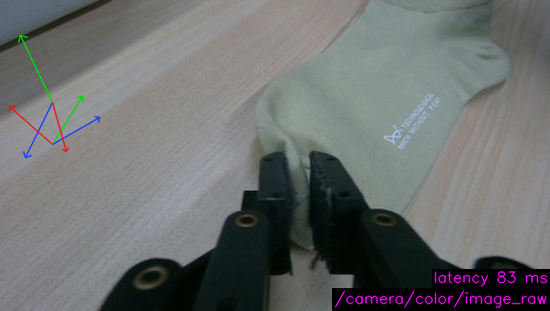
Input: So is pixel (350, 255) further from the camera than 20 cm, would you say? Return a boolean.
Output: false
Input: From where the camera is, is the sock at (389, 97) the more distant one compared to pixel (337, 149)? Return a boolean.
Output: true
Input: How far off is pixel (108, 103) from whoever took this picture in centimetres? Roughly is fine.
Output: Depth: 12 cm.
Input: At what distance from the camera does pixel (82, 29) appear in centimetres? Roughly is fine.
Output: I'd say 14 cm.
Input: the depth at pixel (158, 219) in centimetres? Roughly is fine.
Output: 10 cm from the camera.
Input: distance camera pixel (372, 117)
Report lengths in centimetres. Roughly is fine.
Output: That's 13 cm.
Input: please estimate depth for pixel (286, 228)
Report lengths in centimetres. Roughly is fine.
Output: That's 8 cm.
